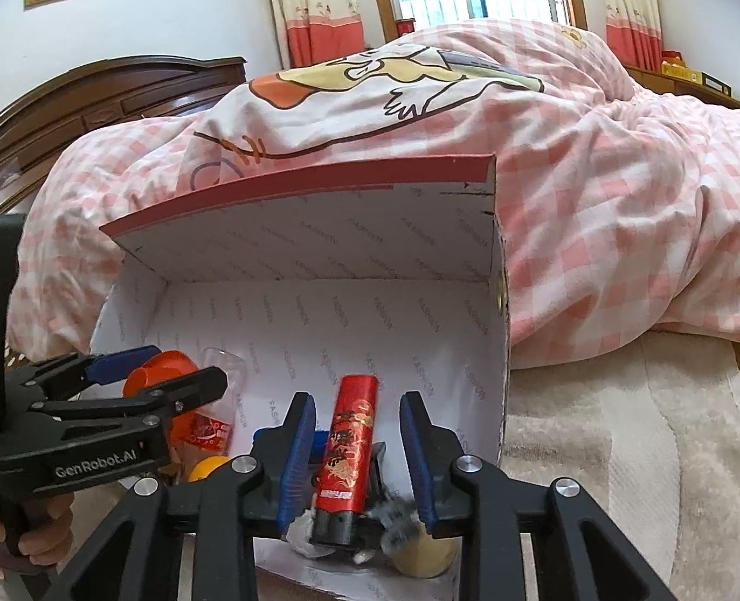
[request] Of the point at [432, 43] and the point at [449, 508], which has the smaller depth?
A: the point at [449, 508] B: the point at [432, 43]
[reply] A
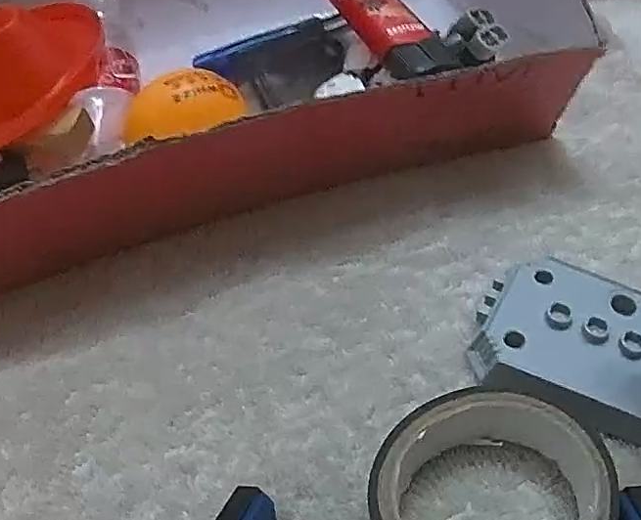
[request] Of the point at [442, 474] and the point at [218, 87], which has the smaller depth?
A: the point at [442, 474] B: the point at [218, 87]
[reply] A
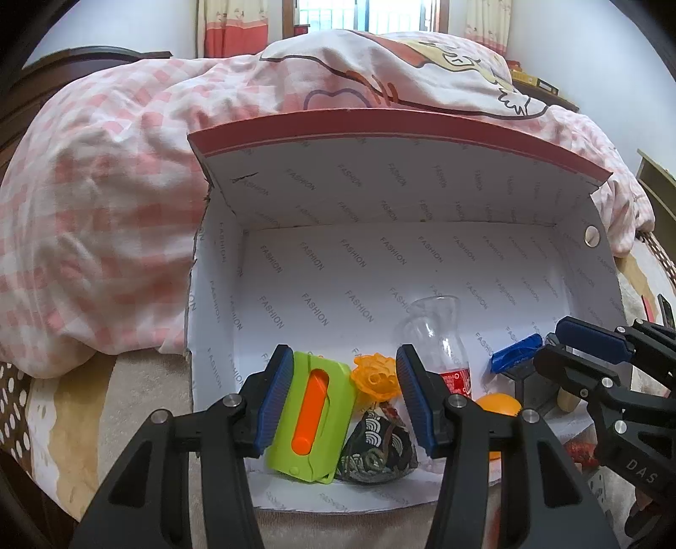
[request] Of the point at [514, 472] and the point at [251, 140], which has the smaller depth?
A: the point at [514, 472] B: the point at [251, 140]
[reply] A
